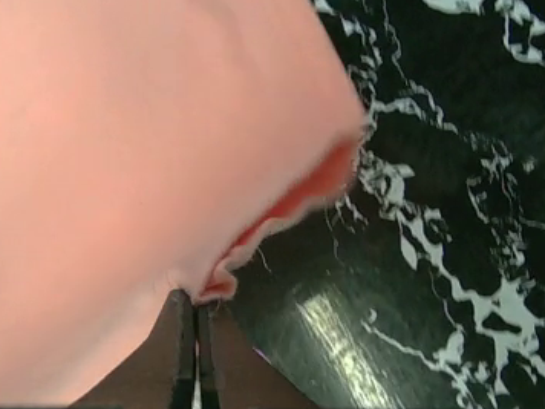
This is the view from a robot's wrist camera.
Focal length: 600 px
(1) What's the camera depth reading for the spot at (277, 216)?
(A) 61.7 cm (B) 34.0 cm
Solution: (B)
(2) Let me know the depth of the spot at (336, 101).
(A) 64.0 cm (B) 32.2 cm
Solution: (B)
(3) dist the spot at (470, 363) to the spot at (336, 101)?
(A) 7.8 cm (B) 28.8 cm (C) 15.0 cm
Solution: (C)
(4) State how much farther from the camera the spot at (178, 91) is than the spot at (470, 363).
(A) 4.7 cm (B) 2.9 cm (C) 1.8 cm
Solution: (A)
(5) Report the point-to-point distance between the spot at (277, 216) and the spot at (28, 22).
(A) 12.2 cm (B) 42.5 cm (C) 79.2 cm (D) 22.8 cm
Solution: (D)
